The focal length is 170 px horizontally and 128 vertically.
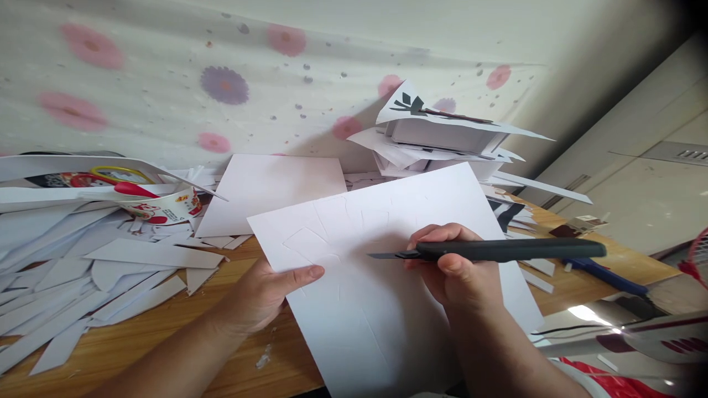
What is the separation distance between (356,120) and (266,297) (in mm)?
575

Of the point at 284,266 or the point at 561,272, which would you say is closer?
the point at 284,266

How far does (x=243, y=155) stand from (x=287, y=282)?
0.53 metres

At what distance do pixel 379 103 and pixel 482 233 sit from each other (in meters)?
0.52

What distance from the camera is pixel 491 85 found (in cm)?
54.3

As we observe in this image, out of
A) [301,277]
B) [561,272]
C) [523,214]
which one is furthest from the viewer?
[523,214]

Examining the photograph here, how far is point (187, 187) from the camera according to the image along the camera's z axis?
36.9 cm

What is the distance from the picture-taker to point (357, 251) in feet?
0.66

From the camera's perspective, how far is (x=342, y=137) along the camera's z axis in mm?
551

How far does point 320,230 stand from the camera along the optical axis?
0.19 meters

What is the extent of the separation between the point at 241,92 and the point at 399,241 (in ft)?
1.87

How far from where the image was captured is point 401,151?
33.7cm

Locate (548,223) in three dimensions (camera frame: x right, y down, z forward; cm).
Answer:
(60.2, 11.1, 53.5)

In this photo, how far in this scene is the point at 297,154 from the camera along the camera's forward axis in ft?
1.85

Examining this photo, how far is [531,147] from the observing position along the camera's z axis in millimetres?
750

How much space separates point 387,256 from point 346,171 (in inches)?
20.40

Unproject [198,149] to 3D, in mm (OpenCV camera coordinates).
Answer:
(-441, -181, 491)

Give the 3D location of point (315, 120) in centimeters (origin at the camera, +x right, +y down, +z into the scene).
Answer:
(-11.0, -29.7, 50.3)

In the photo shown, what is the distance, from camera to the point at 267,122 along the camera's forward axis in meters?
0.48

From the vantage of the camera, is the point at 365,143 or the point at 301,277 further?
the point at 365,143

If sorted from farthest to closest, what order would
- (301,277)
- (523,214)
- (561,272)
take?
(523,214) → (561,272) → (301,277)

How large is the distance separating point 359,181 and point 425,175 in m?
0.37

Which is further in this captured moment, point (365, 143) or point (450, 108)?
point (450, 108)
